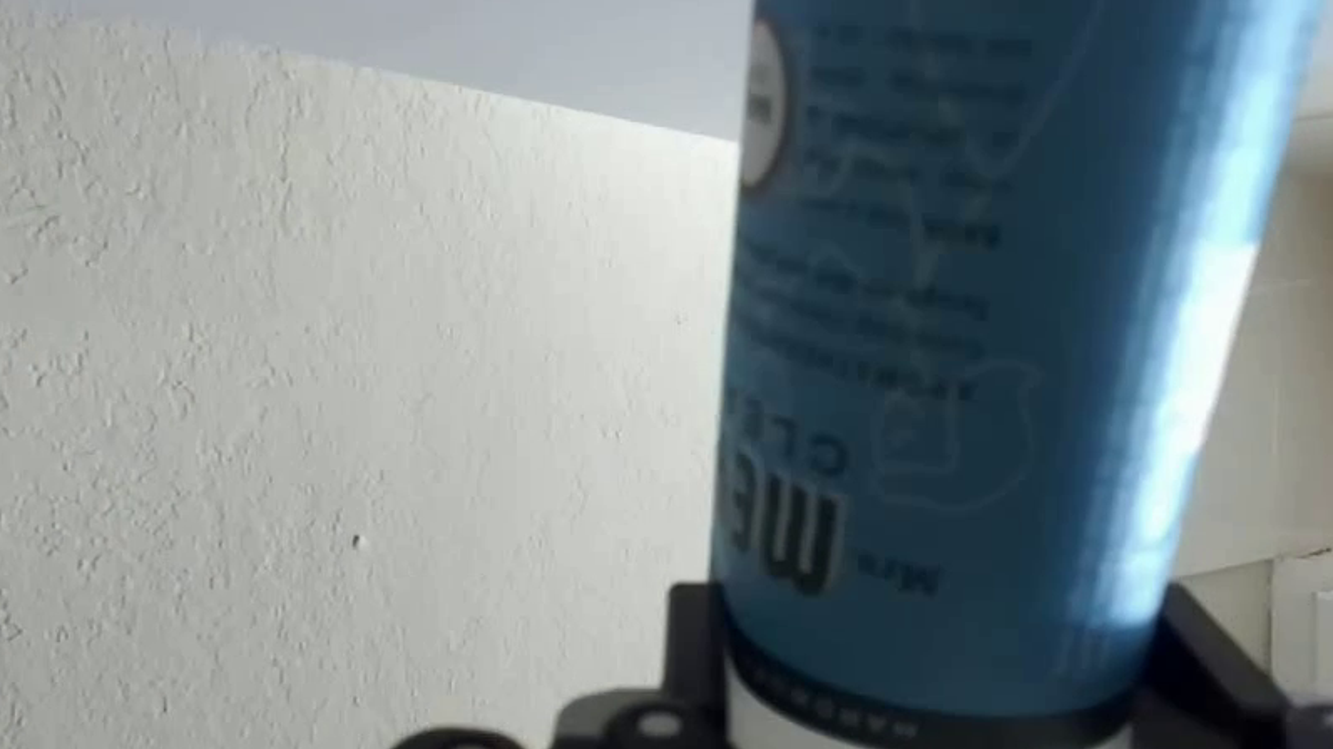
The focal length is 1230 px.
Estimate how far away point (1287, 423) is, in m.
1.142
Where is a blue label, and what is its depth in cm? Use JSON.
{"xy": [1031, 35], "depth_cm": 10.4}
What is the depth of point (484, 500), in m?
0.554
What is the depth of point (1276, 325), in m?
1.114
